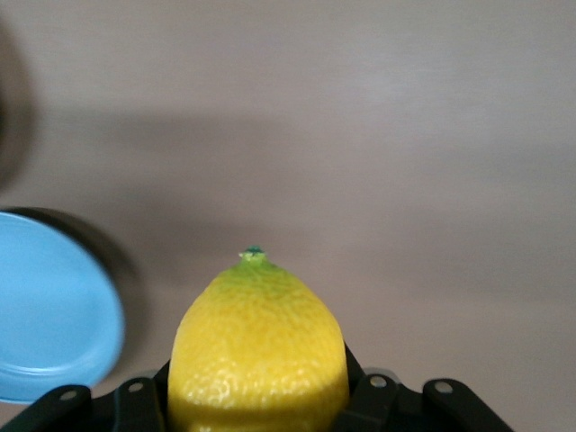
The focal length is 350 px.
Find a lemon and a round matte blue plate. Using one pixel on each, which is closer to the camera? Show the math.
Lemon: at (258, 359), depth ≈ 9.9 cm
Round matte blue plate: at (60, 308), depth ≈ 32.5 cm
Comparison: 9.9 < 32.5
Closer to the camera: lemon
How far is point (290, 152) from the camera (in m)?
0.293
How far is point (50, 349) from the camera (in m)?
0.340
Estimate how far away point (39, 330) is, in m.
0.333
